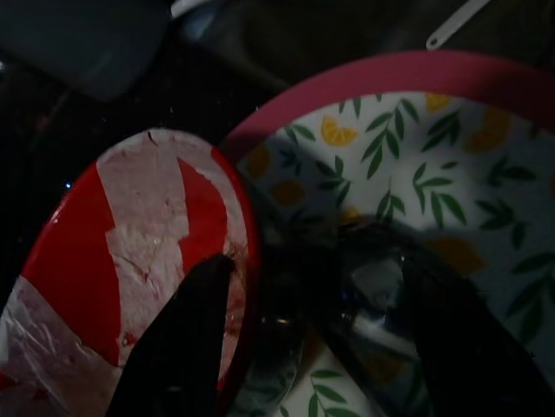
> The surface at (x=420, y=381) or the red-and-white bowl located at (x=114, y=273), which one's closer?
the surface at (x=420, y=381)
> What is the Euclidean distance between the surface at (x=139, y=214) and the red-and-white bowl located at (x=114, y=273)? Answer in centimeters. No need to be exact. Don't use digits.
three centimetres
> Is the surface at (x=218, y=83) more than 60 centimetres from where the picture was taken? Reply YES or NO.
NO
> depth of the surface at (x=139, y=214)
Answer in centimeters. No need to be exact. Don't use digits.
eighteen centimetres
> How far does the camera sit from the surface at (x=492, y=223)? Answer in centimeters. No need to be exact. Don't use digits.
twelve centimetres
